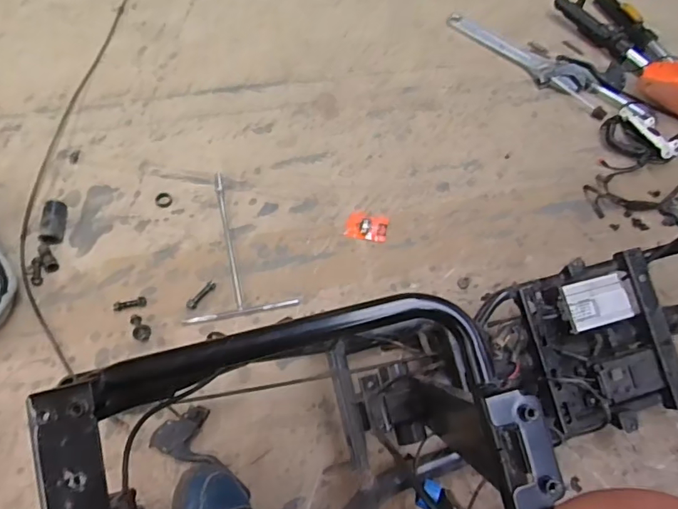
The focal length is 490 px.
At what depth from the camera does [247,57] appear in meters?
1.112

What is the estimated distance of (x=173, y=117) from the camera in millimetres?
1018

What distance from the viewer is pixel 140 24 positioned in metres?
1.178

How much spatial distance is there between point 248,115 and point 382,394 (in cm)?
67.0

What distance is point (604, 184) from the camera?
0.935m

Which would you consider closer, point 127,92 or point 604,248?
point 604,248

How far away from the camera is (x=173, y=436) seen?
679 millimetres

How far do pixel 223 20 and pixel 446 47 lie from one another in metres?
0.527

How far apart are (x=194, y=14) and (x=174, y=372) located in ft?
3.725

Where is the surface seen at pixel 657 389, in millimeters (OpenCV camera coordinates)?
(462, 197, 689)

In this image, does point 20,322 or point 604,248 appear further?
point 604,248

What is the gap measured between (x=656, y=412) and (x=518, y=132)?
0.583 metres

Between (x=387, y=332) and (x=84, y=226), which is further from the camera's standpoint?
(x=84, y=226)

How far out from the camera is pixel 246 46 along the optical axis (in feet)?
3.707

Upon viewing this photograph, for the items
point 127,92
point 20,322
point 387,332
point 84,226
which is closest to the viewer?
point 387,332

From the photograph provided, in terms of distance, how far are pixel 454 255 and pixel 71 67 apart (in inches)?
36.25

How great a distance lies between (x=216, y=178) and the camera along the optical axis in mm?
935

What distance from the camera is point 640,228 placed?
0.904 meters

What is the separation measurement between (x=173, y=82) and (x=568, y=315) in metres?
0.906

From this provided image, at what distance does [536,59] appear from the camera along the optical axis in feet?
3.614

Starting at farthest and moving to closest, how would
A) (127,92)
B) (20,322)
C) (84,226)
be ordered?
(127,92) > (84,226) > (20,322)

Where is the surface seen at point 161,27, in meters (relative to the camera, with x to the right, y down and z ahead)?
(-0.414, -0.530, 1.172)

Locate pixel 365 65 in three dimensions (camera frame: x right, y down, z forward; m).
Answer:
(0.062, -0.426, 1.111)
